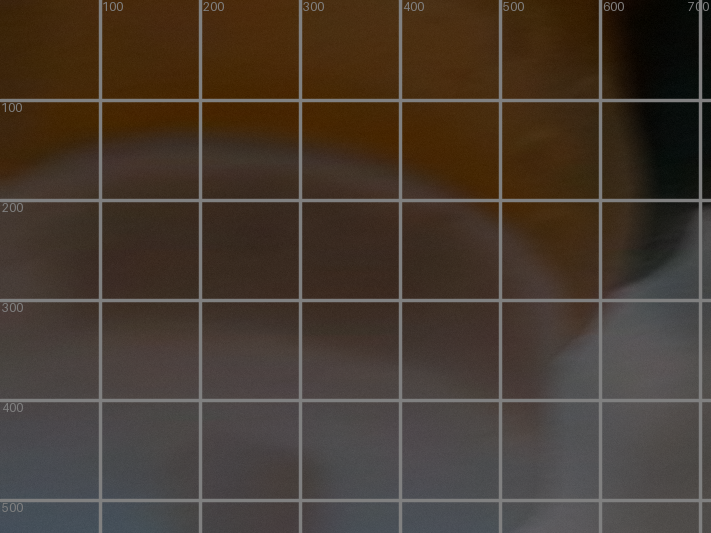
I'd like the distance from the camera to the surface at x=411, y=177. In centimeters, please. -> 6.0
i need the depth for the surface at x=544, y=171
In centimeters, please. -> 6.2
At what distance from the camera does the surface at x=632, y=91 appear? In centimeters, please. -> 6.3
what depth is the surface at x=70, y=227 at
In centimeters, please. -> 6.2
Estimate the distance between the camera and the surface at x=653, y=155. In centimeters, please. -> 6.3
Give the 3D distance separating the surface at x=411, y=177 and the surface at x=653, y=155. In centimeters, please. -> 1.5
